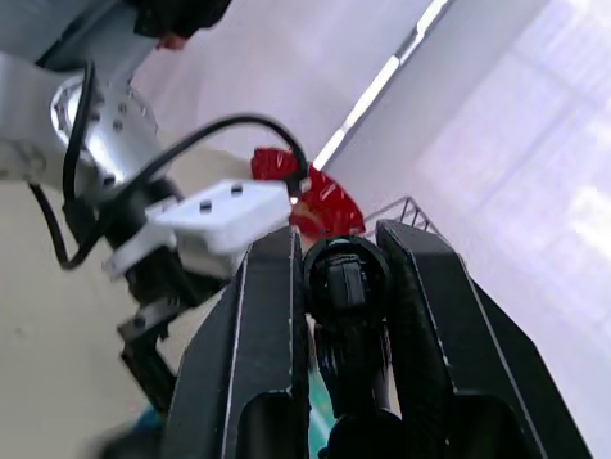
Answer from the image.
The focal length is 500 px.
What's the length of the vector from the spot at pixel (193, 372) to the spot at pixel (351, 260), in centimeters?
3.5
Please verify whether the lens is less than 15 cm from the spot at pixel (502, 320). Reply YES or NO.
YES
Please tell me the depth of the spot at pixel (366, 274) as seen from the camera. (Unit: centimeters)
8.7
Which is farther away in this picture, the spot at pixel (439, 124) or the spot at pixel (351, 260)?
spot at pixel (439, 124)
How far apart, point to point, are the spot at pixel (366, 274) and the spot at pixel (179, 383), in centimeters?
3.7
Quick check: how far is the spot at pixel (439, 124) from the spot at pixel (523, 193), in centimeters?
21.7
